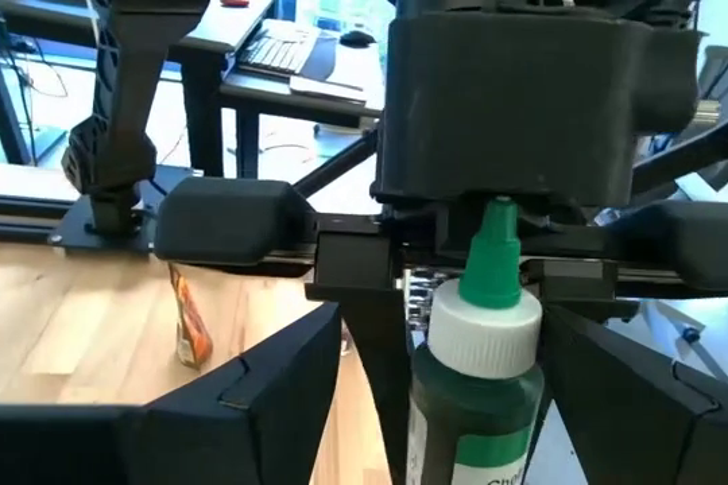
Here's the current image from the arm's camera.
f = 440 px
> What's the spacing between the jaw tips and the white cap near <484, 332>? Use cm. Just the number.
1.4
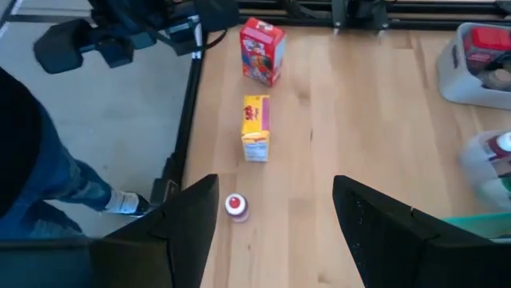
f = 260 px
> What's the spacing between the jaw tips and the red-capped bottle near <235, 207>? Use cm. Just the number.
26.0
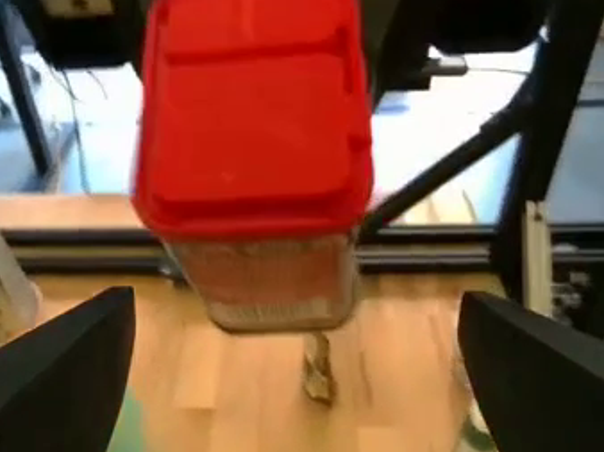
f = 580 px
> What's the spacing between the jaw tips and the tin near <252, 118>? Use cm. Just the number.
3.9
